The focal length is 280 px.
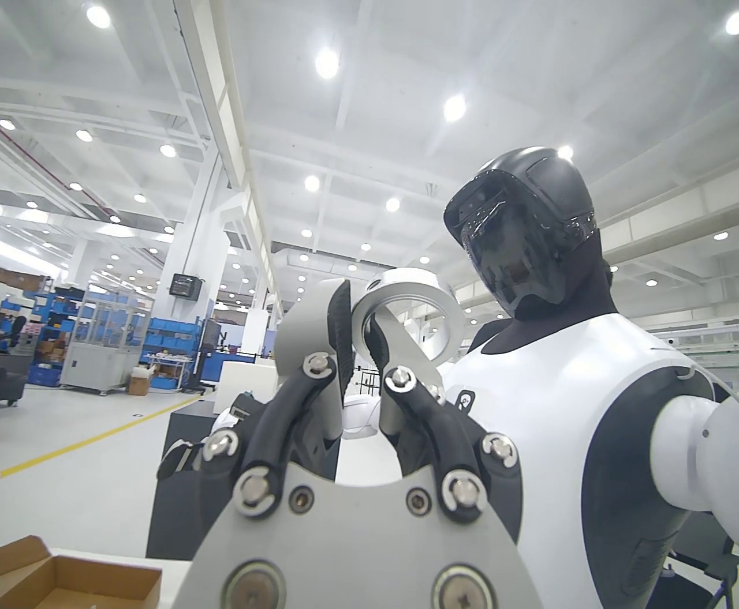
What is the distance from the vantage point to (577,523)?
0.710 ft

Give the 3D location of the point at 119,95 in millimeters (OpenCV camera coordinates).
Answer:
(-3691, -3259, 3850)

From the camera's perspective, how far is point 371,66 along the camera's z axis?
3.465 m

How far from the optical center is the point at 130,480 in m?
2.239

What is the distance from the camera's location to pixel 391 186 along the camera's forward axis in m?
5.019

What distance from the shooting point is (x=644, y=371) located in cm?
23.3

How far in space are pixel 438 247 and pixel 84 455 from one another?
695.8 centimetres

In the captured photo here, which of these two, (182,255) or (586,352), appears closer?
(586,352)

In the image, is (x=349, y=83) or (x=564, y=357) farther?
(x=349, y=83)

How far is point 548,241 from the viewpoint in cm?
34.5

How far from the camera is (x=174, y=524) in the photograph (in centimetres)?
107.0

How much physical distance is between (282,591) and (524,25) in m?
4.595

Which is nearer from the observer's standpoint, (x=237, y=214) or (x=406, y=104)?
(x=406, y=104)

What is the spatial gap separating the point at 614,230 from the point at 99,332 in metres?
10.344

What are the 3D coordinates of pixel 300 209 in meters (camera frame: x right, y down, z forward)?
(-1.367, -2.273, 6.291)

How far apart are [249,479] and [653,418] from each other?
1.048 feet

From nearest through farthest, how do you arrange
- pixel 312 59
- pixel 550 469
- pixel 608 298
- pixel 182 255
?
pixel 550 469 < pixel 608 298 < pixel 312 59 < pixel 182 255

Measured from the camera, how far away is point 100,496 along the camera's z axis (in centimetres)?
190.3

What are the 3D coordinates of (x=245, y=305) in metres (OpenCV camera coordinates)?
(-3.269, -0.067, 7.799)

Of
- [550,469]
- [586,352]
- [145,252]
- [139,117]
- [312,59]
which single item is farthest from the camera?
[145,252]

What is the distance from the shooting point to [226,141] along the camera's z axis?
13.837 ft

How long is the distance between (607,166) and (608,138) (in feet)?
1.747

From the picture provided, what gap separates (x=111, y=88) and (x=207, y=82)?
6.209 feet
